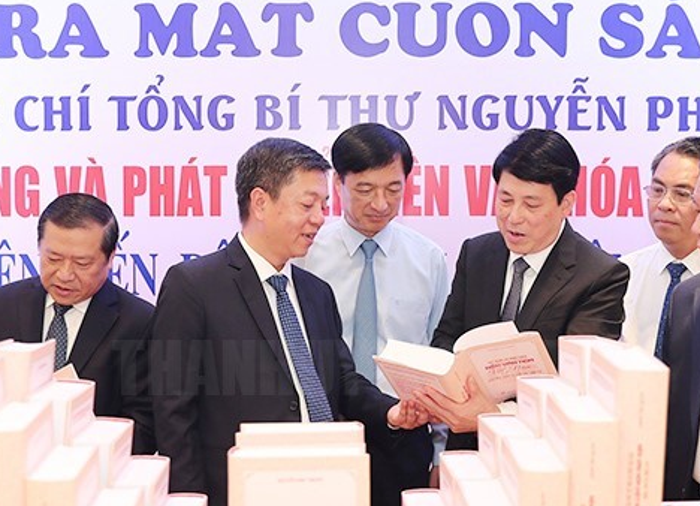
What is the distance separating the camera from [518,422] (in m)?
1.72

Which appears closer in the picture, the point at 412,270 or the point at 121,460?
the point at 121,460

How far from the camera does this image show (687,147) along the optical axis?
11.1ft

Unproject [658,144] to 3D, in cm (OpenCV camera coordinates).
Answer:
(114, -40, 387)

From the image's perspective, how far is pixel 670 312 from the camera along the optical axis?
8.73ft

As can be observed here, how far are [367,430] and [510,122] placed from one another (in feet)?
4.58

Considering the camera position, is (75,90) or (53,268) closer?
(53,268)

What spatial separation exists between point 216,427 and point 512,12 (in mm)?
1966

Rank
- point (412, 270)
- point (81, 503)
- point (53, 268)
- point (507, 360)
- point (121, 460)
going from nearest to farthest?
1. point (81, 503)
2. point (121, 460)
3. point (507, 360)
4. point (53, 268)
5. point (412, 270)

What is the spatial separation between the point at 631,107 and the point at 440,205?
79 cm

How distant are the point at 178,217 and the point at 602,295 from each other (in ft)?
5.55

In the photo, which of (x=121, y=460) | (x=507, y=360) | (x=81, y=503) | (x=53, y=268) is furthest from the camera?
(x=53, y=268)

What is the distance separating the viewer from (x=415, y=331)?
3.62 m

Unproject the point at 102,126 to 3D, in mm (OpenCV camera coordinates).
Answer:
(-910, -464, 3870)

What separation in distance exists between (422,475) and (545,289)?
0.73 meters

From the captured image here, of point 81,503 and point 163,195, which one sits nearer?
point 81,503

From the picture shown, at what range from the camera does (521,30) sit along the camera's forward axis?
12.6 ft

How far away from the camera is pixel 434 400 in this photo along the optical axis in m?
2.54

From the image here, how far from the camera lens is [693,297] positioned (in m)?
2.61

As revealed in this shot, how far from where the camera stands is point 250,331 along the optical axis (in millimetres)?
2753

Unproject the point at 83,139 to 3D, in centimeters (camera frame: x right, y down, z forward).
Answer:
(-98, -42, 387)

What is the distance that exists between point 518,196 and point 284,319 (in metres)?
0.74

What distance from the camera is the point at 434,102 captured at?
386 centimetres
